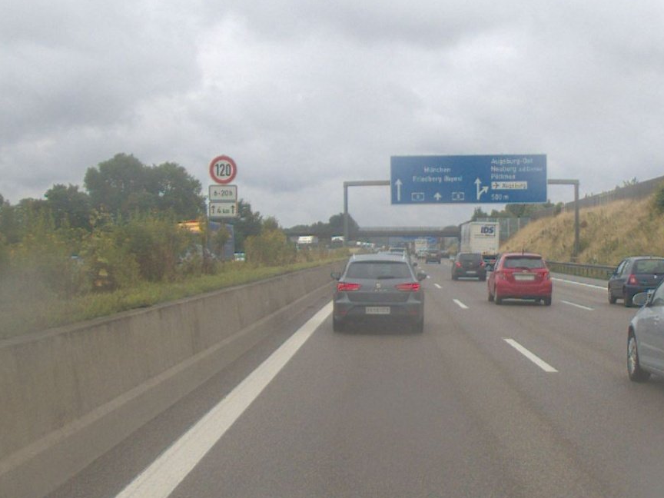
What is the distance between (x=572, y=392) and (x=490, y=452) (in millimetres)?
4197

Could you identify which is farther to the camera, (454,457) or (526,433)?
(526,433)

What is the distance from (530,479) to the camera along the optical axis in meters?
8.31

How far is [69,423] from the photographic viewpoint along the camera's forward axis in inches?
332

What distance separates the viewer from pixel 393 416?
11.5 m

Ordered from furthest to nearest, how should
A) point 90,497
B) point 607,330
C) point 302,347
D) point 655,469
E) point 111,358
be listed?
point 607,330, point 302,347, point 111,358, point 655,469, point 90,497

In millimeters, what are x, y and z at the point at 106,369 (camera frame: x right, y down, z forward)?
(-1754, 895, 9823)

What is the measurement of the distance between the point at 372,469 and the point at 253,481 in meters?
0.90

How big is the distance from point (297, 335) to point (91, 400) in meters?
13.1

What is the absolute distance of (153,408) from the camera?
11147 mm

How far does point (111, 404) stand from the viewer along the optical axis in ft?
32.1

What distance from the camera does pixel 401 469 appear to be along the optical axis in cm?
871

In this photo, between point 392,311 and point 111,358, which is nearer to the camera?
point 111,358

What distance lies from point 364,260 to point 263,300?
1.89 m

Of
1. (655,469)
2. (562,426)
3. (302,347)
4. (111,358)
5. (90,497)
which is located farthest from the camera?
(302,347)

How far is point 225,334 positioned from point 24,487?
9.36 meters

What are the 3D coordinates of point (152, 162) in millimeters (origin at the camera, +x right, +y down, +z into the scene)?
(-4778, -2196, 33604)

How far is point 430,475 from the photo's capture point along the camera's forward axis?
8507 millimetres

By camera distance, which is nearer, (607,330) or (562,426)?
(562,426)

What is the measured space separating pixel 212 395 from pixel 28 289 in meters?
2.78

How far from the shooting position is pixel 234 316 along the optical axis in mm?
17611

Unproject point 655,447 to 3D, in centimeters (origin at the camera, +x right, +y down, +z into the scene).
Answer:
(258, 150, 972)

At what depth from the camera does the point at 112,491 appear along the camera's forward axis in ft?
26.1
